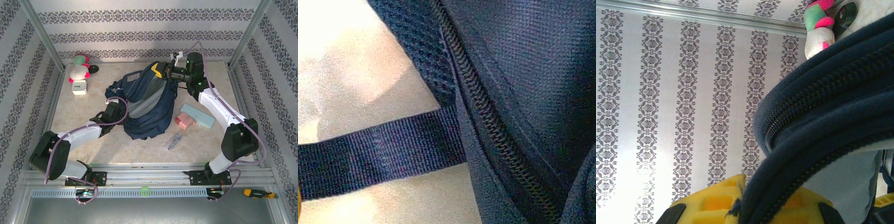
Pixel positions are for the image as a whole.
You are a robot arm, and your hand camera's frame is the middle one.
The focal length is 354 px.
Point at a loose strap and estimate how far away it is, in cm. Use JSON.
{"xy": [346, 160], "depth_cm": 14.8}
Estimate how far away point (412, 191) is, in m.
0.149
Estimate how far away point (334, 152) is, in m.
0.149
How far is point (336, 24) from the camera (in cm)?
16.8
